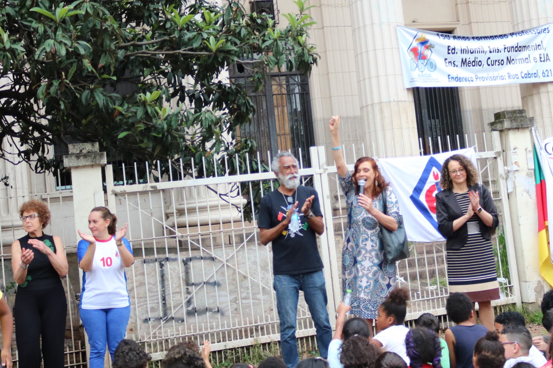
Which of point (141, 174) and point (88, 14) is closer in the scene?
point (88, 14)

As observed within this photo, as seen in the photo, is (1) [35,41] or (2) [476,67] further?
(2) [476,67]

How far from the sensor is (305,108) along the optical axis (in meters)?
16.5

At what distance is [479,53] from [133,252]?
24.1 feet

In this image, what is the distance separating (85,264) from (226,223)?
14.3 ft

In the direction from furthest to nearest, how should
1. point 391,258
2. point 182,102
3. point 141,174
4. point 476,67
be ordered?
point 476,67 > point 141,174 > point 182,102 > point 391,258

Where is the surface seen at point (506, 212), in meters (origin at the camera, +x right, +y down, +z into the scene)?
(2.71, 0.33, 9.58)

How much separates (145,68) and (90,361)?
9.73ft

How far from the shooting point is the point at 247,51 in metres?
8.22

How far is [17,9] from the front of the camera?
7305mm

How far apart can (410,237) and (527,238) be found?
146 cm

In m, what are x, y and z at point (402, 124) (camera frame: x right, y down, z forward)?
(2.08, -0.98, 13.47)

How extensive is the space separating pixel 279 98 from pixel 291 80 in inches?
27.0

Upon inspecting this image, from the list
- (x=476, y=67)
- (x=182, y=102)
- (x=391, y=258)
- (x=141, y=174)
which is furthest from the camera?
(x=476, y=67)

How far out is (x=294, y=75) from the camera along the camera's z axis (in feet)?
44.6

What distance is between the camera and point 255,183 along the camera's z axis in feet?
31.3

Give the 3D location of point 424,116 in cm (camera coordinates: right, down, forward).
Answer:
(303, -139, 1665)

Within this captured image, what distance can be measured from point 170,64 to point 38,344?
2.99 m

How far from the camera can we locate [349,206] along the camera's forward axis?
7.23m

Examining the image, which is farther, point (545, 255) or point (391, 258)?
point (545, 255)

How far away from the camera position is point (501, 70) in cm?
1409

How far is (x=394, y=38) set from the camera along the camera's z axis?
1353 cm

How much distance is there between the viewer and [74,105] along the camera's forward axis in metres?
8.04
